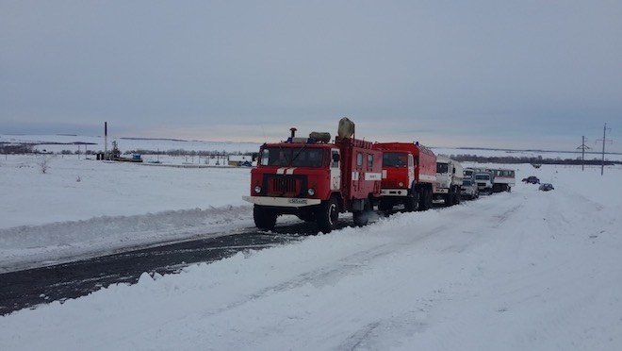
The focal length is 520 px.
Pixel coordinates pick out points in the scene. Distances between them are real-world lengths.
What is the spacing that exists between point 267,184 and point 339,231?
2.47 metres

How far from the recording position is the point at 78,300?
661cm

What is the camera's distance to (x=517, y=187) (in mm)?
69625

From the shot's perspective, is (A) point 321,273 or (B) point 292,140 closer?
(A) point 321,273

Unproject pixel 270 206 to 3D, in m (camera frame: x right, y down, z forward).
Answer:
(-1.16, 0.87, 14.64)

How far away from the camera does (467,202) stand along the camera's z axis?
3384cm

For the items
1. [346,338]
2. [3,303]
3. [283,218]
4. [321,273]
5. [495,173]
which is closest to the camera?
[346,338]

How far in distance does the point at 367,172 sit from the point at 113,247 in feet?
30.6

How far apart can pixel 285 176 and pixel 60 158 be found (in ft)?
219

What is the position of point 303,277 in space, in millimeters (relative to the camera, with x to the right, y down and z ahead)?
(-114, 1651, 8344)

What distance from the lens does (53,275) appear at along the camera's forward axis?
8.55 meters

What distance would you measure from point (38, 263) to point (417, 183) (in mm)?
17212

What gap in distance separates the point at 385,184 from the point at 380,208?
8.09ft

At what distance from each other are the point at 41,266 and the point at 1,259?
114cm

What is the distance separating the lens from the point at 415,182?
23.2 meters

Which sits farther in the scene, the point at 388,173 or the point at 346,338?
the point at 388,173

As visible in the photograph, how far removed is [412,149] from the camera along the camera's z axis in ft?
78.9

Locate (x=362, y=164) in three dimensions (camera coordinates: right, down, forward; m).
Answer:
(1.74, -0.37, 17.53)

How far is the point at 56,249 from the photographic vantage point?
36.3 feet

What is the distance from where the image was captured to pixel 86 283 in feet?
25.9

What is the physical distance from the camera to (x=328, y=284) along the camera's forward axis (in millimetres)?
7918

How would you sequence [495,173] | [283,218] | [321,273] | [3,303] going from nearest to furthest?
[3,303] < [321,273] < [283,218] < [495,173]

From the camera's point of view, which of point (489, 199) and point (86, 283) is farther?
point (489, 199)
